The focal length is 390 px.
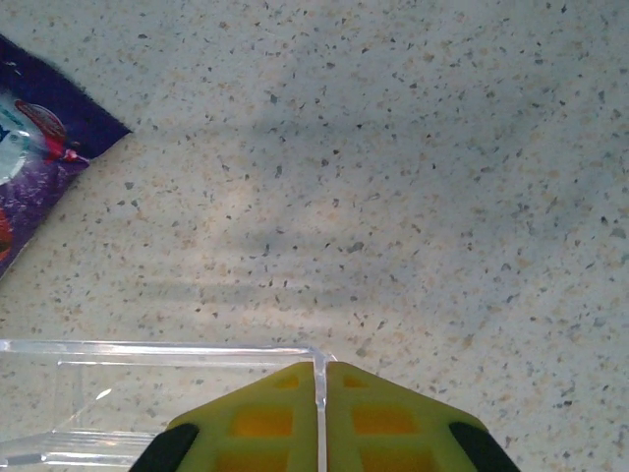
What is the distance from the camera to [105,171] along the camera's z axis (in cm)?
18.0

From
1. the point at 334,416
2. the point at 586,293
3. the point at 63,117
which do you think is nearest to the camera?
the point at 334,416

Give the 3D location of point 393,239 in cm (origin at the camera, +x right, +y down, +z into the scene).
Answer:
(3.2, 0.0, 16.0)

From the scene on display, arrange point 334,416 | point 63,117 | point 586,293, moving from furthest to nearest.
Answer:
point 63,117 → point 586,293 → point 334,416

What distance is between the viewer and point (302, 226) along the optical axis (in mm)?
166

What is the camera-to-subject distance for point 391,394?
0.073 metres

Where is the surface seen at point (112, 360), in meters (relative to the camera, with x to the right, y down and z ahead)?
(-0.095, 0.056, 0.179)

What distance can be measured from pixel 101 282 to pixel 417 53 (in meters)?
0.175

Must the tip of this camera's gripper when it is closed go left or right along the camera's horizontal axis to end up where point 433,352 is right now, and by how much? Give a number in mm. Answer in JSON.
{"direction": "right", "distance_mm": 47}

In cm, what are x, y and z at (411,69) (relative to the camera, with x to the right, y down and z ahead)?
(4.0, -7.1, 16.0)

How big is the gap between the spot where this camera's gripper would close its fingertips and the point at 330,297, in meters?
0.071

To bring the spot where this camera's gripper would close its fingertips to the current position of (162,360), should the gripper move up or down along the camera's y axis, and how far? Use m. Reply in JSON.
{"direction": "down", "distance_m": 0.020}

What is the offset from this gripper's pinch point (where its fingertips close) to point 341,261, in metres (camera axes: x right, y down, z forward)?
(0.009, -0.026, 0.070)

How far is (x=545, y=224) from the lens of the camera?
151mm

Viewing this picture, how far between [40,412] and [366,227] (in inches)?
7.07

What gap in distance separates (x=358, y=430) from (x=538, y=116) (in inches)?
5.68

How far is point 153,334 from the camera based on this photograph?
176 millimetres

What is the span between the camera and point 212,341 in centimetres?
17.1

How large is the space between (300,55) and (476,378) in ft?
0.506

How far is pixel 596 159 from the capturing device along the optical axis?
149 mm

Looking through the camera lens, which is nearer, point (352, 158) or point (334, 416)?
point (334, 416)

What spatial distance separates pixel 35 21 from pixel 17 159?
80mm

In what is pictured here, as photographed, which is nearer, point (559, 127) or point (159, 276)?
point (559, 127)

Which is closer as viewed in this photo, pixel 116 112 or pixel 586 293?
pixel 586 293

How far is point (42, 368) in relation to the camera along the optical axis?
0.606ft

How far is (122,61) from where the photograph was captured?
0.589 feet

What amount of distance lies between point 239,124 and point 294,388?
0.128 m
